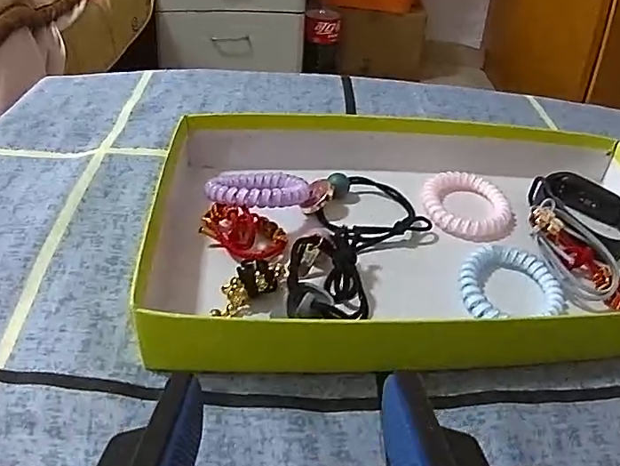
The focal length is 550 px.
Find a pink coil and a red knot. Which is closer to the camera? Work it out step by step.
Pink coil: pixel (467, 205), depth: about 29.2 cm
Red knot: pixel (241, 229), depth: about 25.5 cm
Comparison: 25.5 < 29.2
Answer: red knot
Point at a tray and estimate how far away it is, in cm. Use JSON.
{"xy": [423, 341], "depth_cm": 19.3}
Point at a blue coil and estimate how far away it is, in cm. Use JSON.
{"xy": [512, 283], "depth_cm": 24.6}
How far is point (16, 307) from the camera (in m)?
0.22
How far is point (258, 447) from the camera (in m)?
0.18
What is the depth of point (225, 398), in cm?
19.5
